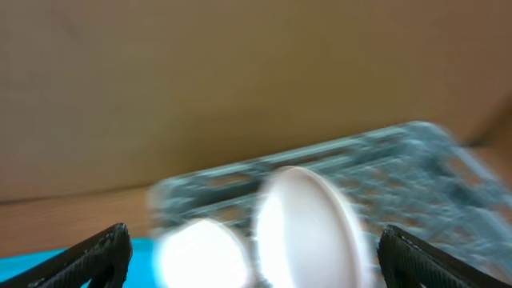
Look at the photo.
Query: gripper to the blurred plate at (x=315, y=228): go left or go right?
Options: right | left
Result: right
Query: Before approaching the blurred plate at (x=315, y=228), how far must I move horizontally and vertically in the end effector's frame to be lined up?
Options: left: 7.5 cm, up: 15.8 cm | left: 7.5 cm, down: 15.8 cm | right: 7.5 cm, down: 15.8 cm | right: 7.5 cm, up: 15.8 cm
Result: right: 7.5 cm, down: 15.8 cm
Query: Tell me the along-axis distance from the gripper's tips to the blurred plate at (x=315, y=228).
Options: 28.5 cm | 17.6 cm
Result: 17.6 cm
